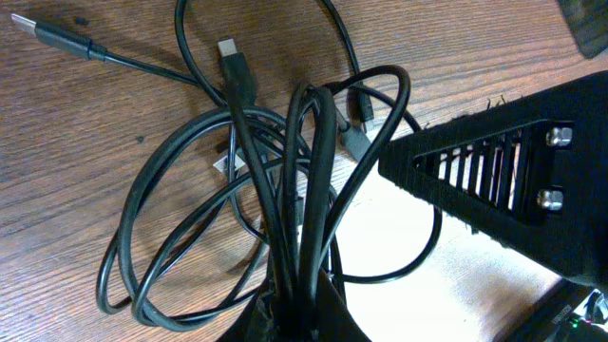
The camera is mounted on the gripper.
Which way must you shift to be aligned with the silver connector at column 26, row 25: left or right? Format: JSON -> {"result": "left"}
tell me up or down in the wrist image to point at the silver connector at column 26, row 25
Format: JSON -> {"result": "up"}
